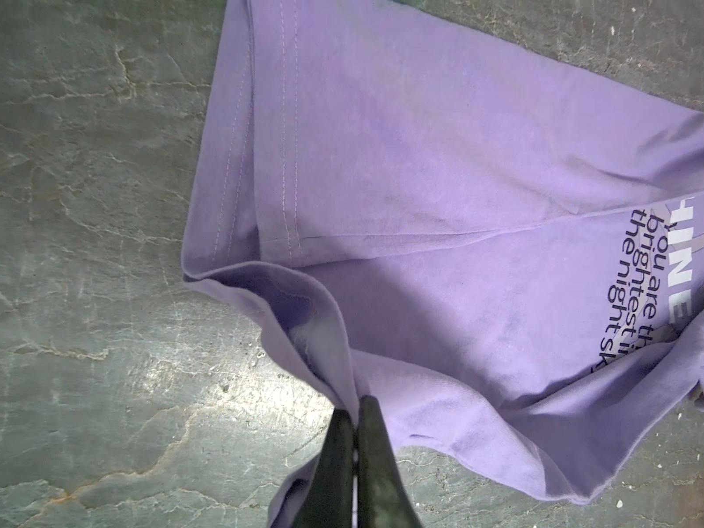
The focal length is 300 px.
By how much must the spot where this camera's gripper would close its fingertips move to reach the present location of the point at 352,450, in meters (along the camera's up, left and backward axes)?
(0.005, 0.001, 0.022)

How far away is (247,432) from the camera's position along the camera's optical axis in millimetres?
167

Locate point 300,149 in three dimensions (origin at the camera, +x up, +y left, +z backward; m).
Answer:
(0.057, 0.027, -0.157)

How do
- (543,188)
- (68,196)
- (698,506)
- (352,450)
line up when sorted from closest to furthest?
(352,450)
(68,196)
(543,188)
(698,506)

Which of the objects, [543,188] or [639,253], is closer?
[543,188]

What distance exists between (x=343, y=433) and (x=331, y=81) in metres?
0.155

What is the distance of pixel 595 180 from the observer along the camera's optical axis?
8.35 inches

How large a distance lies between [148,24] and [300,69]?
70mm

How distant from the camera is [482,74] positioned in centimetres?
17.9

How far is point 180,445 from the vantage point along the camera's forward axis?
0.520 ft

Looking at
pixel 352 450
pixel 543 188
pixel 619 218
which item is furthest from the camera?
pixel 619 218

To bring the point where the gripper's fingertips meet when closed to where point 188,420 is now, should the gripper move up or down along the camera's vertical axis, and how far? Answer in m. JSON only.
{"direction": "down", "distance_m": 0.028}

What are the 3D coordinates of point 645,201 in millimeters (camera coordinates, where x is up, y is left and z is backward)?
(47, -234, -229)

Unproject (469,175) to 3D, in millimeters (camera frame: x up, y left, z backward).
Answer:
(52, -74, -183)

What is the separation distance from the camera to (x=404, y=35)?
164 millimetres

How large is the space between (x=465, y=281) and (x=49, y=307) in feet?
0.716

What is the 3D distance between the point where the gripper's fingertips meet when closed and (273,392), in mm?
87

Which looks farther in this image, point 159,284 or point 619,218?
point 619,218

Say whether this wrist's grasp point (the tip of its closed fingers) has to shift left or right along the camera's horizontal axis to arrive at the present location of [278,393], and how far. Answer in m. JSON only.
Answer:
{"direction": "left", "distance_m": 0.042}

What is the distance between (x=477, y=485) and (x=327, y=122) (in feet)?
0.822

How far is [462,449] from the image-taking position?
0.610 feet

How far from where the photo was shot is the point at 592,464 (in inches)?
8.62

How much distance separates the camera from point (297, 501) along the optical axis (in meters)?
0.103

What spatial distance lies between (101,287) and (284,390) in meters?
0.102

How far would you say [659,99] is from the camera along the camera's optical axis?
22.4 cm

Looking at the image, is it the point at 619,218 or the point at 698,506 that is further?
the point at 698,506

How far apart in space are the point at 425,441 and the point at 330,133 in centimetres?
17.7
